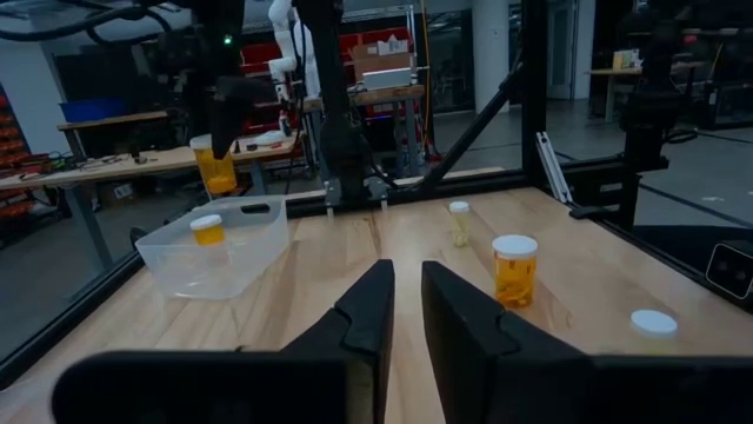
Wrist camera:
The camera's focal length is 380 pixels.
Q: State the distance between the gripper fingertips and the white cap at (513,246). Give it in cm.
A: 31.6
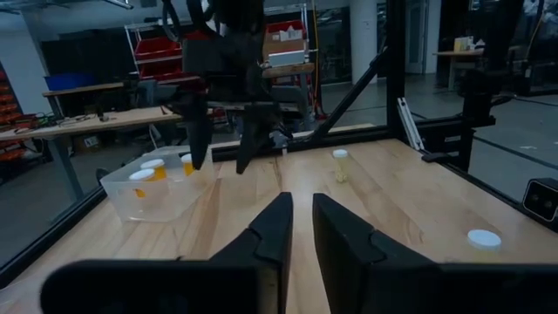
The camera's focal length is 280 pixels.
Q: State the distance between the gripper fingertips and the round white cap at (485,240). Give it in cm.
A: 24.7
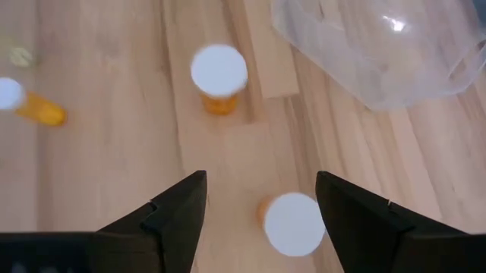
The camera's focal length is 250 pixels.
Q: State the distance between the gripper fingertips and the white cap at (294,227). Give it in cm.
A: 8.7
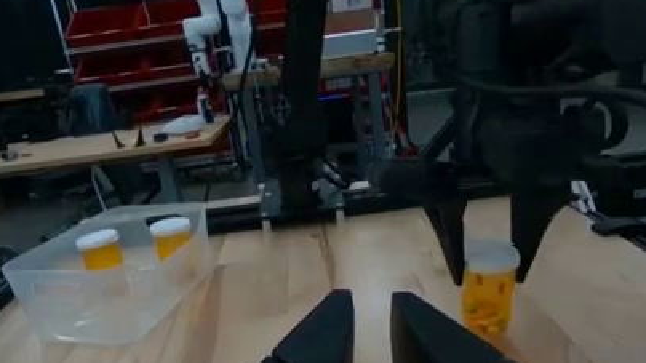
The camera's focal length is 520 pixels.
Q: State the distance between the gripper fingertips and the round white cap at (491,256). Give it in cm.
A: 31.2
